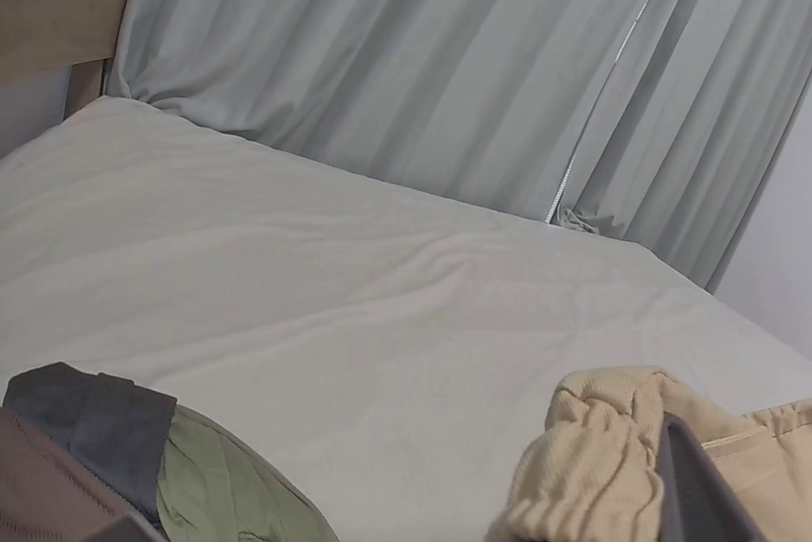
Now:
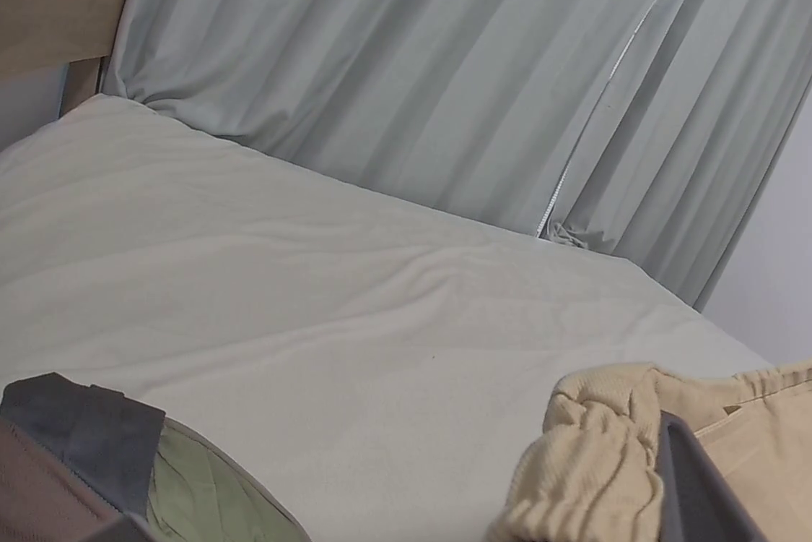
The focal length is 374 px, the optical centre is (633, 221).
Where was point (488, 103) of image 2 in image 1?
[494, 90]
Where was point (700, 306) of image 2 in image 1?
[712, 288]
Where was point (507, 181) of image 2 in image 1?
[516, 168]
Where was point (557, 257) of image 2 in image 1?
[569, 242]
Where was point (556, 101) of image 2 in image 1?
[562, 86]
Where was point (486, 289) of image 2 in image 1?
[500, 273]
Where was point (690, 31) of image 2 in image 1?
[694, 13]
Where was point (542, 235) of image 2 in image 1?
[552, 221]
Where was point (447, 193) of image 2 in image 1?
[456, 181]
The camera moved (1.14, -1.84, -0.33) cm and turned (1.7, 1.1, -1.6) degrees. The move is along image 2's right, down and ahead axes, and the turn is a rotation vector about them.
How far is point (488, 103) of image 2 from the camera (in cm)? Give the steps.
Same point in image 1: (494, 90)
Lens distortion: too large to triangulate
Depth by eye ≈ 107.7 cm
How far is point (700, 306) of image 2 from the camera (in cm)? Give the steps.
Same point in image 1: (712, 288)
Lens distortion: small
Corrected for the turn = (712, 288) rotated by (-1.7, -1.1, 1.6) degrees = (703, 301)
Disparity in y = 301 - 306 = -5 px, too small to triangulate
Depth by eye ≈ 233.9 cm
